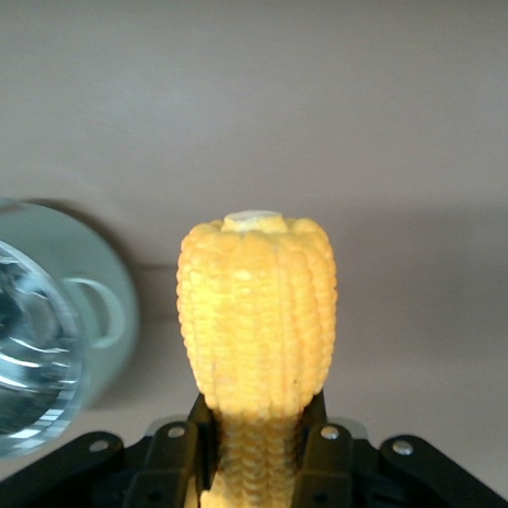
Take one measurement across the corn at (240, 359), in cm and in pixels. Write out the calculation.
Real size ≈ 4.3 cm
Endpoints: (189, 359), (330, 359)
Size in the image = 330 - 189 = 141 px
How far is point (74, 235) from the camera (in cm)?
45.0
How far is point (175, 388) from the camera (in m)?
0.54
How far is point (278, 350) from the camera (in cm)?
11.9
